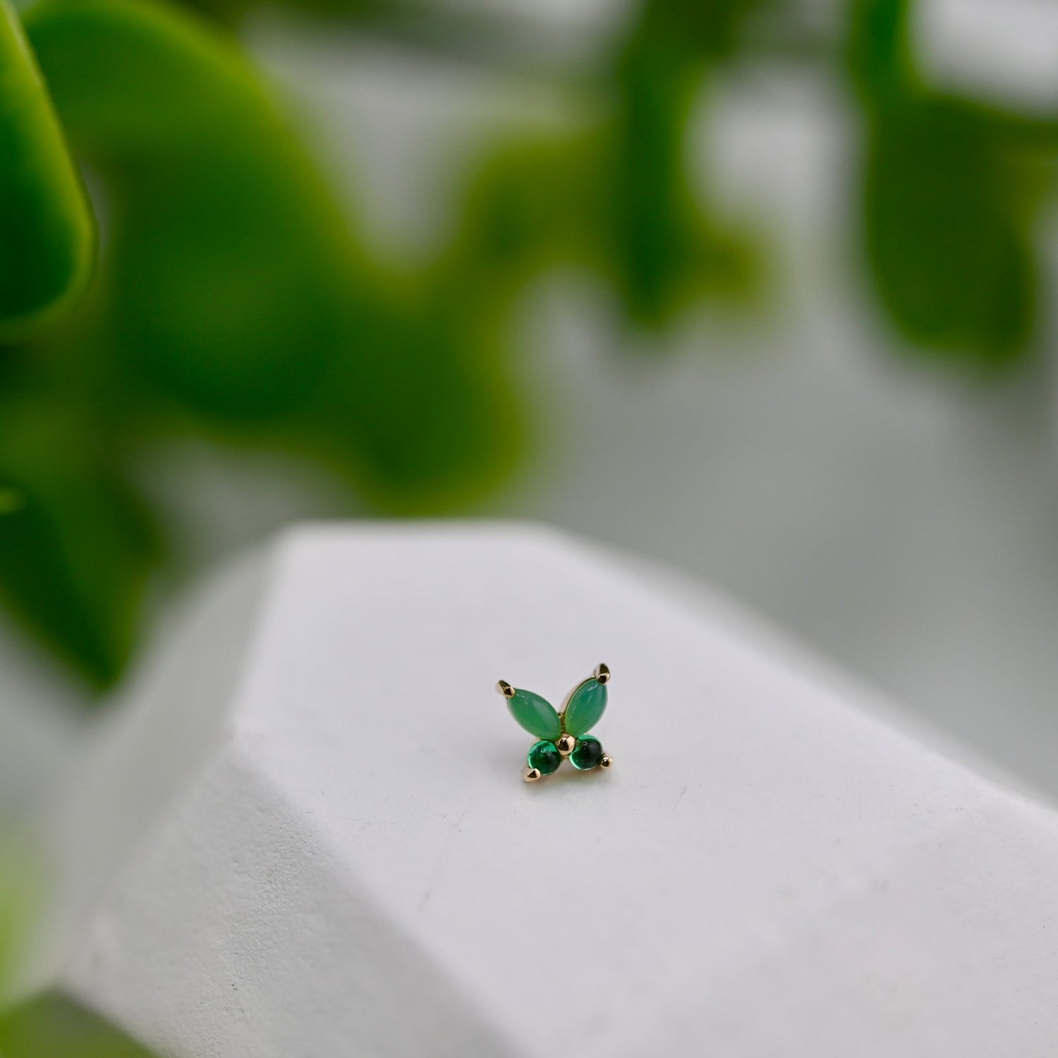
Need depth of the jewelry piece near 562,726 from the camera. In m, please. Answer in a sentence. The depth is 0.103 m.
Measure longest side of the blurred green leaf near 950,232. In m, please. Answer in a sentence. I'd put the blurred green leaf near 950,232 at 0.024 m.
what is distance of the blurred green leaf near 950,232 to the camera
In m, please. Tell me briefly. Close to 0.155 m.
